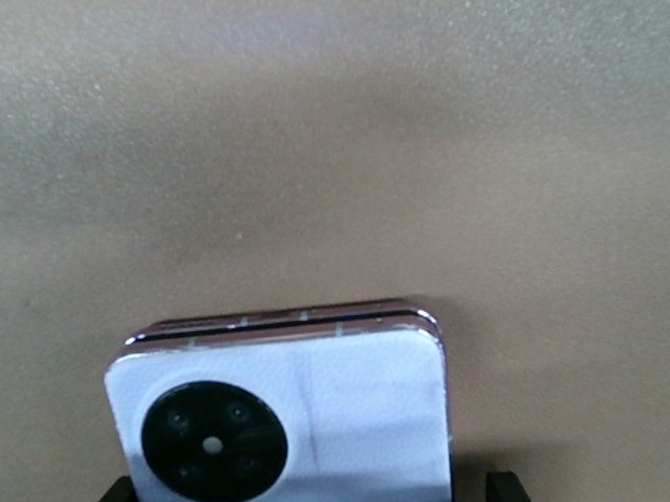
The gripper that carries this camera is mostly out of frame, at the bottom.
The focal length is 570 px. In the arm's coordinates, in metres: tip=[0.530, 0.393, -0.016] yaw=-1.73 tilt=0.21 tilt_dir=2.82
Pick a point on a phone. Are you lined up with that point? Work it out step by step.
Phone: pixel (296, 486)
Where the gripper would land: (319, 483)
Offset right in the picture: about -0.002 m
Offset up in the picture: about 0.024 m
Picture right, in the arm's axes = (cos(yaw), sin(yaw)) = (cos(-1.73), sin(-1.73)) = (-0.159, -0.987)
Picture up, in the arm's axes = (-sin(yaw), cos(yaw)) = (0.987, -0.159)
Move = offset right * picture right + offset up * picture up = -0.002 * (-0.159, -0.987) + 0.024 * (0.987, -0.159) = (0.024, -0.002) m
Goal = tip + move = (0.530, 0.393) + (0.024, -0.002) = (0.554, 0.391) m
Length of the move = sqrt(0.024^2 + (-0.002)^2) = 0.024 m
Lined up (within 0.02 m)? 0.024 >= 0.02, so no
